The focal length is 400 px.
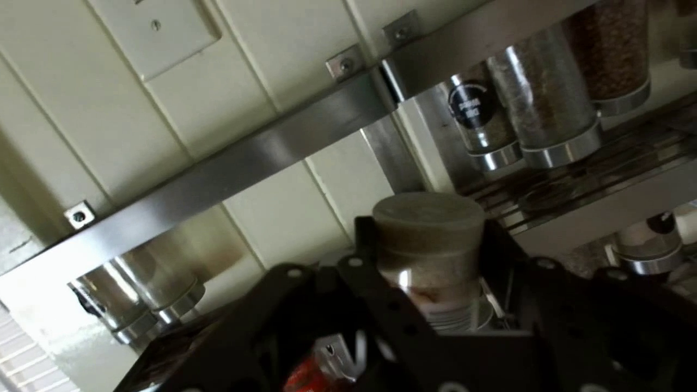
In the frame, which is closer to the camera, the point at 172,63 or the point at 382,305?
the point at 382,305

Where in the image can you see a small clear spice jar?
[424, 272]

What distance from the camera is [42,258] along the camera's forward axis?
0.896 ft

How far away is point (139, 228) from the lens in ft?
0.866

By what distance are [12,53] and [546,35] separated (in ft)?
1.207

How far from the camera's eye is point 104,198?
13.34 inches

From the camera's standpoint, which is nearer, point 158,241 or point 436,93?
point 436,93

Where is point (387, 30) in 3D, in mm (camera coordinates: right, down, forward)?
(26, -120, 287)

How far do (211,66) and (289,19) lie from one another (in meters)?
0.069

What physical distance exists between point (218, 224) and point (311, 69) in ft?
0.499

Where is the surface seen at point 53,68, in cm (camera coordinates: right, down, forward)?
(-22.5, -9.7, 30.2)

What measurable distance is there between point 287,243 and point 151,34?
19.1 cm

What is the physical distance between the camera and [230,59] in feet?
0.976

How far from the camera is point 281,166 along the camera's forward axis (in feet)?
0.810

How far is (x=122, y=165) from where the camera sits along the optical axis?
328mm

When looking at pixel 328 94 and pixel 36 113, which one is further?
pixel 36 113

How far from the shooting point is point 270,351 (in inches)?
3.77

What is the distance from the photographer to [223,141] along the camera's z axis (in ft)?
1.048
